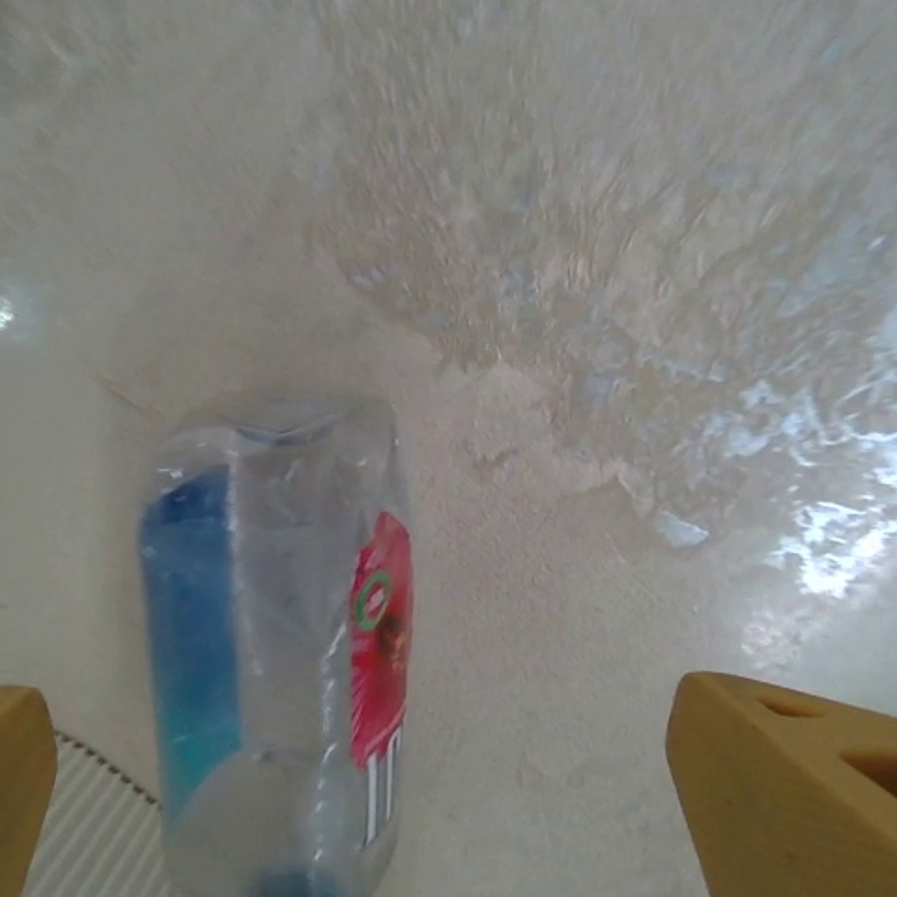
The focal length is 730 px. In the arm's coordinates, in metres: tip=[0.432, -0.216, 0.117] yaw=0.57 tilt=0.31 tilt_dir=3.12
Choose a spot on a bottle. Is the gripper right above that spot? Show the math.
Bottle: at (273, 533)
Where the gripper would land: (449, 480)
Gap right in the picture: about -0.032 m
Gap up in the picture: about -0.001 m
Picture right, in the arm's axes = (cos(yaw), sin(yaw)) = (cos(0.57), sin(0.57)) = (0.842, 0.540)
Picture up, in the arm's axes = (-sin(yaw), cos(yaw)) = (-0.540, 0.842)
Move = gap right * picture right + gap up * picture up = -0.032 * (0.842, 0.540) + (-0.001) * (-0.540, 0.842) = (-0.026, -0.018) m
Goal = tip + move = (0.432, -0.216) + (-0.026, -0.018) = (0.406, -0.234) m
Length of the move = sqrt((-0.026)^2 + (-0.018)^2) = 0.032 m
Lined up (within 0.02 m)? 0.032 >= 0.02, so no
